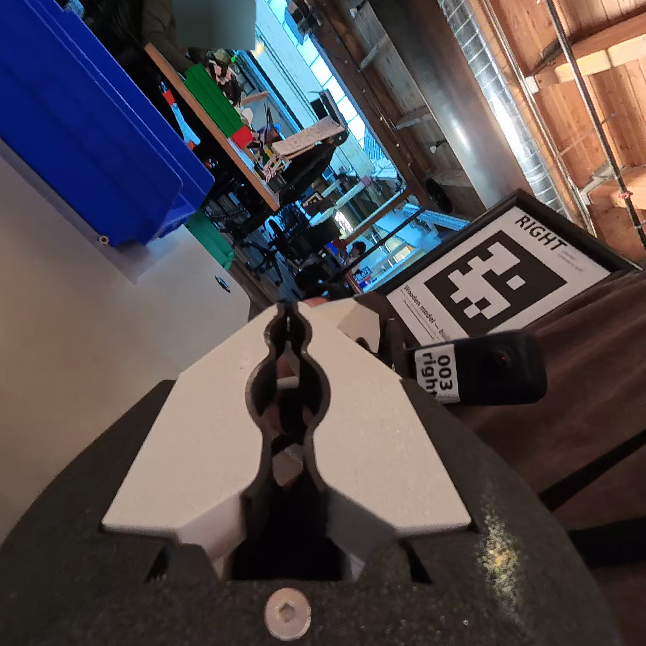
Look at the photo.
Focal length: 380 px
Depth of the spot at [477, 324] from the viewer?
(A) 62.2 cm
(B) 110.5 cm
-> (A) 62.2 cm
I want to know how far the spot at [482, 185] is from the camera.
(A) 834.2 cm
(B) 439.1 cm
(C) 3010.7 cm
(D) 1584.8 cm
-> (B) 439.1 cm
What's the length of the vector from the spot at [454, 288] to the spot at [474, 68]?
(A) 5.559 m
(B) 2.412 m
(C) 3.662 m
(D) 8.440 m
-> (C) 3.662 m
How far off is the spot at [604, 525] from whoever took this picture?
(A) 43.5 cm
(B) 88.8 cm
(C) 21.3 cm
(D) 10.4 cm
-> (C) 21.3 cm
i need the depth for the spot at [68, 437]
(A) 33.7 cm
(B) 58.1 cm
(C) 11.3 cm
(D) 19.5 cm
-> (D) 19.5 cm
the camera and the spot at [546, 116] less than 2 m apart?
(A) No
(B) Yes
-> (A) No
